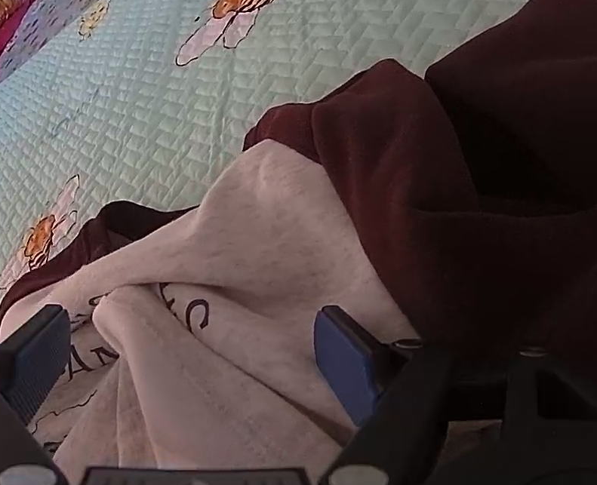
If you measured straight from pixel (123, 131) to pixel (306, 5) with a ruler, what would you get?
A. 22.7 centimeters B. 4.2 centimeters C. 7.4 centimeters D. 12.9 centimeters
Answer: A. 22.7 centimeters
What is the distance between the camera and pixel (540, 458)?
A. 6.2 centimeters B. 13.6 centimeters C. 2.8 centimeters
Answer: A. 6.2 centimeters
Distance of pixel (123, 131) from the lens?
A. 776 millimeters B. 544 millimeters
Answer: B. 544 millimeters
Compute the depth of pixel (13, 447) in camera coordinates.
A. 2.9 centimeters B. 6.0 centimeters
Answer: B. 6.0 centimeters
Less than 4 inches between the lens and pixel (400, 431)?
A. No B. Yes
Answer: B. Yes
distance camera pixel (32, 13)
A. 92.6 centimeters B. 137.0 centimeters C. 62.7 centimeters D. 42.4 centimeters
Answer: B. 137.0 centimeters
